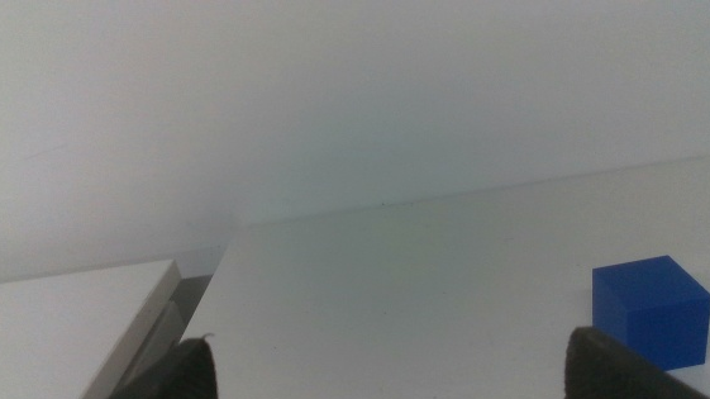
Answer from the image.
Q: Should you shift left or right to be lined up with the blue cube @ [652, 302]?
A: right
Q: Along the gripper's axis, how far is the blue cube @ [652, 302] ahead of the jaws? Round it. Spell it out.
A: eight inches
